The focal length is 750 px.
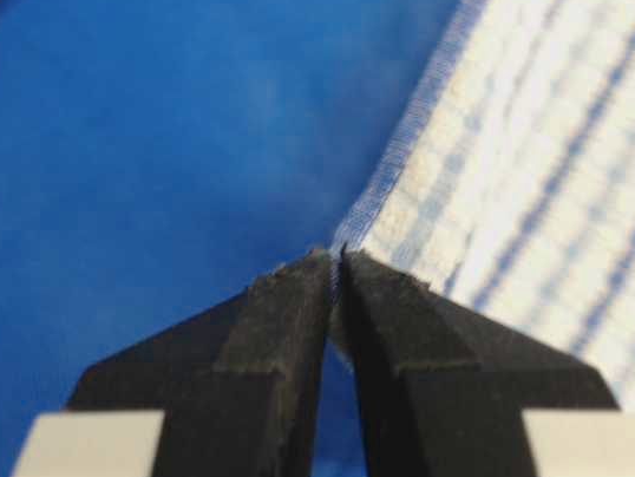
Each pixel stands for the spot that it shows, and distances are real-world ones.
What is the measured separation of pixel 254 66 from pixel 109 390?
16.2 centimetres

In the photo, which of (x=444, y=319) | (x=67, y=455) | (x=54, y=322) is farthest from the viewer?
(x=54, y=322)

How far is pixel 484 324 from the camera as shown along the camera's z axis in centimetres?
9.7

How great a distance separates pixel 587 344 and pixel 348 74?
10.1 centimetres

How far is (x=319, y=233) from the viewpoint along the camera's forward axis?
0.672ft

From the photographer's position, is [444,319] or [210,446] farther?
[444,319]

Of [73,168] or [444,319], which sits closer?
[444,319]

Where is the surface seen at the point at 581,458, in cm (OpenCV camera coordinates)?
(2.3, 1.9, 6.6)

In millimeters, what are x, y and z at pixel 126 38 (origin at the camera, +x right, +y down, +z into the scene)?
(-58, -61, 227)

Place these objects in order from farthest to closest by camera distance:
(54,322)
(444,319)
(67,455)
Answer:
(54,322)
(444,319)
(67,455)

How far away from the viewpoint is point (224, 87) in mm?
222

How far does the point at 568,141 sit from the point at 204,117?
104mm

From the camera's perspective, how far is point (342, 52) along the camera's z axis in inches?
8.85

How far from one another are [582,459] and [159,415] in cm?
3.9

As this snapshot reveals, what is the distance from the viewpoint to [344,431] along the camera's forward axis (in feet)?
0.63

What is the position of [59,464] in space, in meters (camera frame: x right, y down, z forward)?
(-0.023, 0.020, 0.066)

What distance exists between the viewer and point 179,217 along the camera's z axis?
20.8 cm

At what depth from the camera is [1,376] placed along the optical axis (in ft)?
0.64

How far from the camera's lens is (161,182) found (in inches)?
8.35

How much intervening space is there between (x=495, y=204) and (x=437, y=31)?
0.06 metres

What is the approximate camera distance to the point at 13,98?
0.22m

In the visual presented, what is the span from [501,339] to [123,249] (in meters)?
0.14

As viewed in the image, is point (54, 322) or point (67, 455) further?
point (54, 322)
